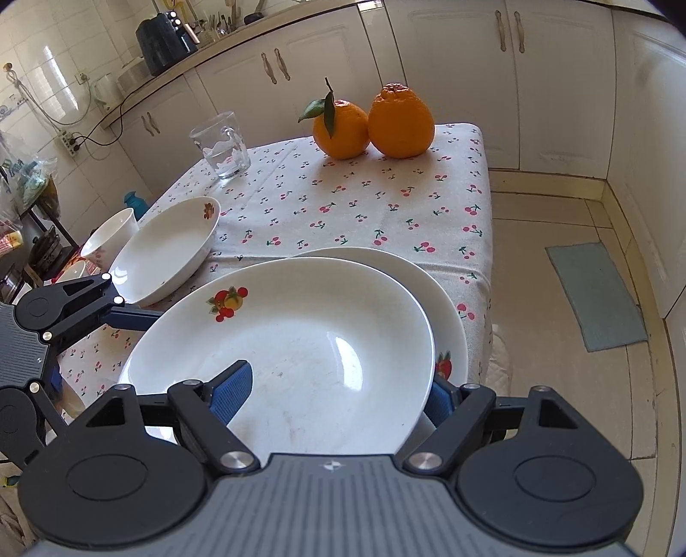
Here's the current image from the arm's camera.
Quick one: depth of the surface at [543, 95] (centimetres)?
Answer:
71.0
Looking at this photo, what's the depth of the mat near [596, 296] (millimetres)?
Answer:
681
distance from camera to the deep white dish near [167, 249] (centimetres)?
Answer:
38.9
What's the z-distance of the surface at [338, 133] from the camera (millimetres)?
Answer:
351
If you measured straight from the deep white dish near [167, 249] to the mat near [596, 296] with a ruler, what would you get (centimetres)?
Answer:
101.8
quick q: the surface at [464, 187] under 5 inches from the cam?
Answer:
No
